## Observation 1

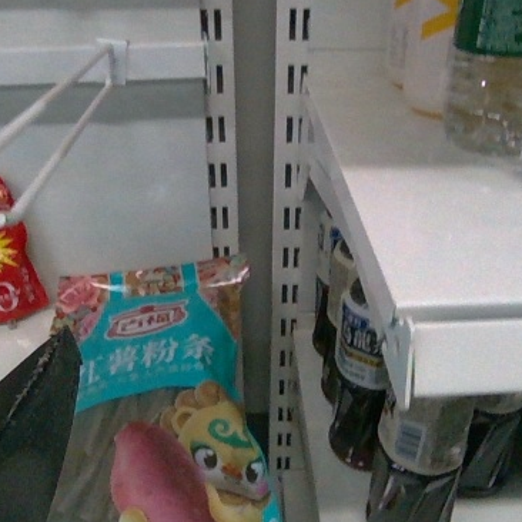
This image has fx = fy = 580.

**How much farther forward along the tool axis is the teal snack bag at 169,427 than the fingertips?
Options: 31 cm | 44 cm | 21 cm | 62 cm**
21 cm

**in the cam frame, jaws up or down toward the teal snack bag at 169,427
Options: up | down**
down

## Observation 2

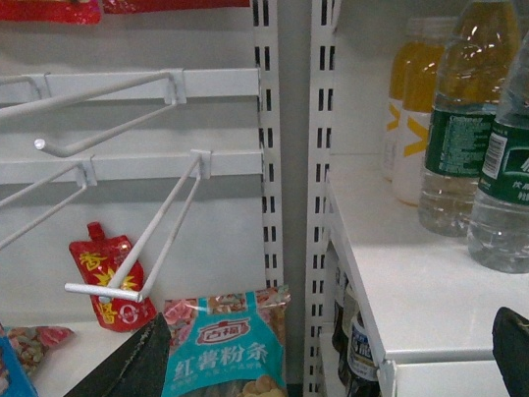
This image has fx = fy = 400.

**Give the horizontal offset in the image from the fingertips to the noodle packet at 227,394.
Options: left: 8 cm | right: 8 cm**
left: 8 cm

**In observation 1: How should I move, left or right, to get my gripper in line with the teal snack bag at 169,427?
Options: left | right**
left

